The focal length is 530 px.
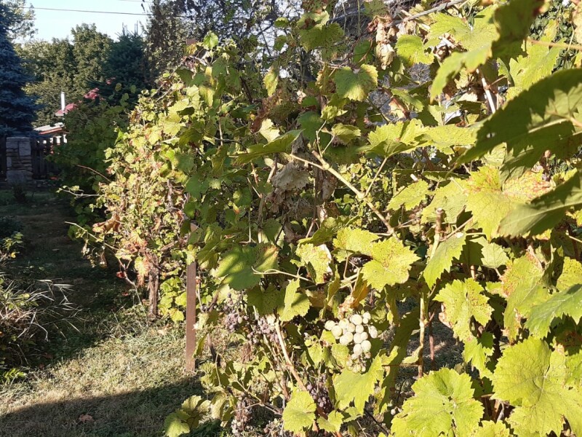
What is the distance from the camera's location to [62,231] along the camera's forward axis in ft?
27.1

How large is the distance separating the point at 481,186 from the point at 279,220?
84 centimetres

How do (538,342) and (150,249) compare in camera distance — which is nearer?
(538,342)

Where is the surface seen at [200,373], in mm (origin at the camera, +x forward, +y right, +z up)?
(3973, -683, -1165)

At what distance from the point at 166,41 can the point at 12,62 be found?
910cm

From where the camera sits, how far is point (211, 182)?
195cm

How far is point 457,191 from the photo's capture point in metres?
1.12

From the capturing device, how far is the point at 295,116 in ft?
5.86

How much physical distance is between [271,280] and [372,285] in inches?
22.9

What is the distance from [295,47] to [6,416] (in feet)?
10.1

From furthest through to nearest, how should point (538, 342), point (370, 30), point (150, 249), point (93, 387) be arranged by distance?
point (150, 249)
point (93, 387)
point (370, 30)
point (538, 342)

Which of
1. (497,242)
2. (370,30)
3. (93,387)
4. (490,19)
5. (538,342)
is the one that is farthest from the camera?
(93,387)

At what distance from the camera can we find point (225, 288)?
2.04 metres

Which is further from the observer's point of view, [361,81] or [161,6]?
[161,6]

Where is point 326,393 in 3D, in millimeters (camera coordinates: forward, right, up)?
(1786, 120, -593)

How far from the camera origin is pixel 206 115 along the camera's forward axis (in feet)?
6.88

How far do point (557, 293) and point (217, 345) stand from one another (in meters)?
3.70

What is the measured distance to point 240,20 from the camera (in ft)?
29.0

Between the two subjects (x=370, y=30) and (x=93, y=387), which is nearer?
(x=370, y=30)

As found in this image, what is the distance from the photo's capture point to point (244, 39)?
99.8 inches

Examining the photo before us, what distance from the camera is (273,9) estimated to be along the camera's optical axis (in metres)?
7.94

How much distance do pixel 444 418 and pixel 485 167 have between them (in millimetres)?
508

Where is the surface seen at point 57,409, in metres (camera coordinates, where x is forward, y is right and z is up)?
(3.45, -1.52, -1.25)
